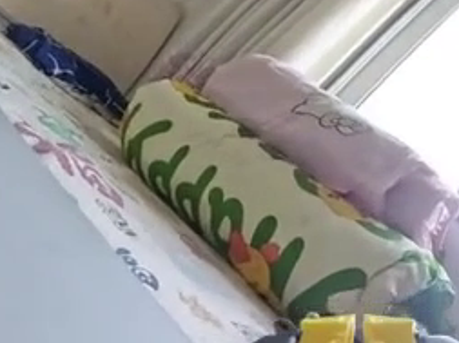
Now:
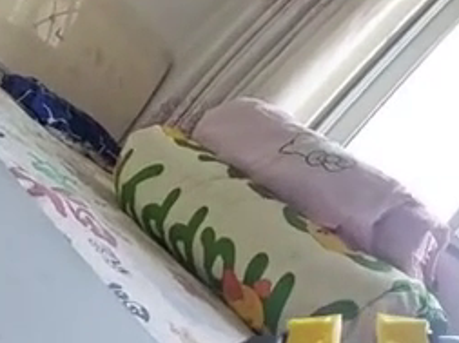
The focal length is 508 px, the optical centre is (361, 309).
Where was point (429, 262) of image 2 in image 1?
[439, 232]
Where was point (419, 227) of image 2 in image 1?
[432, 197]
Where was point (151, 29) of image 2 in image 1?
out of view
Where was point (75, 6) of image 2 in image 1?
out of view
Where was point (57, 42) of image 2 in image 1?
out of view
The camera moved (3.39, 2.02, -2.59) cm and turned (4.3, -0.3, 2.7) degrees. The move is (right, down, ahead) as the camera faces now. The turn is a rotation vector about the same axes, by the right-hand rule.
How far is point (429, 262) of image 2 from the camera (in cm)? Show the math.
Same point in image 1: (439, 232)
Lens distortion: small
With the camera's turn undone = (439, 232) rotated by (-4.3, 0.3, -2.7) degrees = (438, 267)
Disparity in x = 438 - 429 = 9 px, too small to triangulate
Depth by eye ~ 176.1 cm
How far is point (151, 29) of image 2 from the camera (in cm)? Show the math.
Same point in image 1: out of view, so can't triangulate
Depth by eye ~ 281.5 cm
